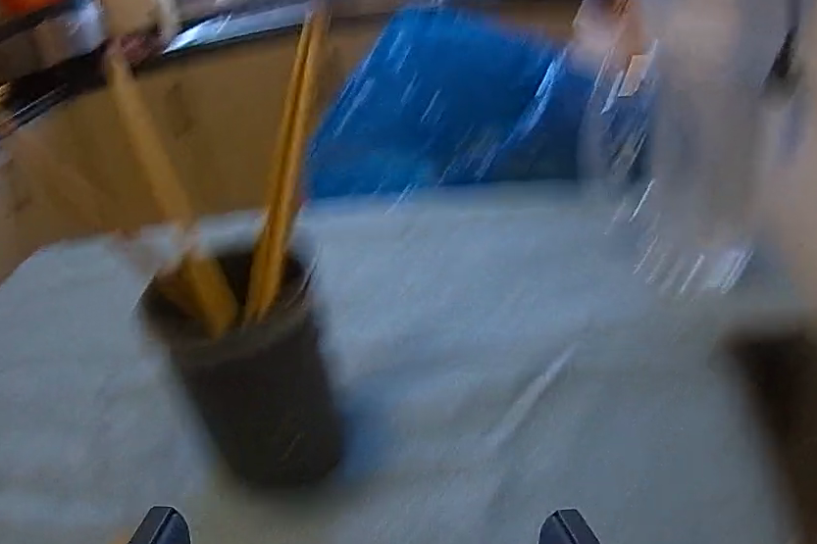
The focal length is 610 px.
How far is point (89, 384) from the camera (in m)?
0.39
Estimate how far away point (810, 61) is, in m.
0.41
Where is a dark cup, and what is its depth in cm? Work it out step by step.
Location: (256, 383)
Edges: (184, 394), (324, 363)
Apparent span = √((324 − 184)² + (394 − 363)²) = 143 px
Real span ≈ 6.4 cm
Depth = focal length × real span ÷ apparent span = 610 × 6.4 ÷ 143 = 27.3 cm
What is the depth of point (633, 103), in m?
0.36
